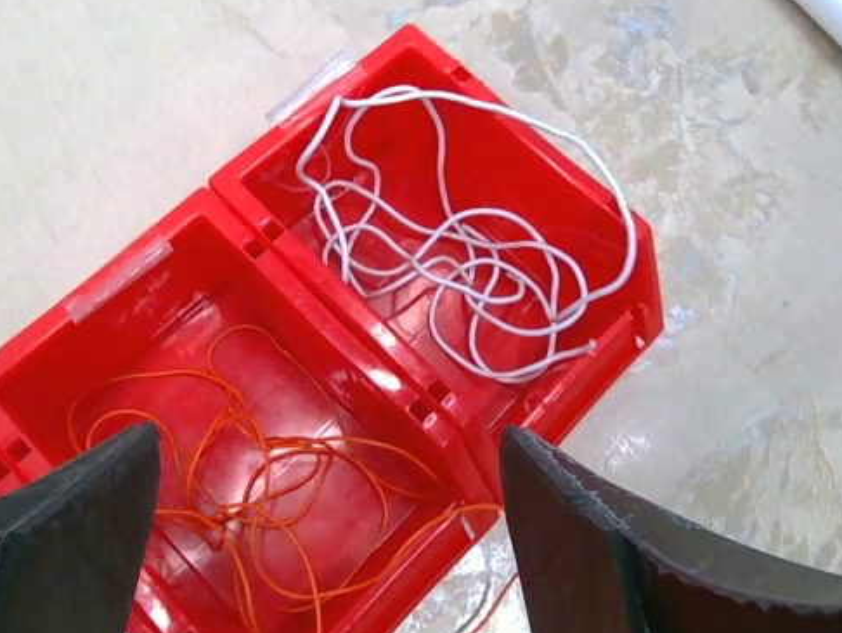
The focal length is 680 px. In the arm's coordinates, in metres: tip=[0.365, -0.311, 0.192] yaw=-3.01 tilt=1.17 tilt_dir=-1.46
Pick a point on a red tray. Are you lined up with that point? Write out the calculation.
Red tray: pixel (397, 54)
Where the gripper would land, going straight down: (322, 501)
Offset right in the picture ≈ 0.029 m
Offset up in the picture ≈ 0.183 m
Picture right, in the arm's axes = (cos(yaw), sin(yaw)) = (cos(-3.01), sin(-3.01)) = (-0.991, -0.131)
Picture up, in the arm's axes = (-sin(yaw), cos(yaw)) = (0.131, -0.991)
Move = offset right × picture right + offset up × picture up = 0.029 × (-0.991, -0.131) + 0.183 × (0.131, -0.991) = (-0.005, -0.185) m
Goal = tip + move = (0.365, -0.311) + (-0.005, -0.185) = (0.360, -0.496) m
Distance to move = √((-0.005)² + (-0.185)²) = 0.185 m
Lined up (within 0.02 m)? 0.185 ≥ 0.02, so no
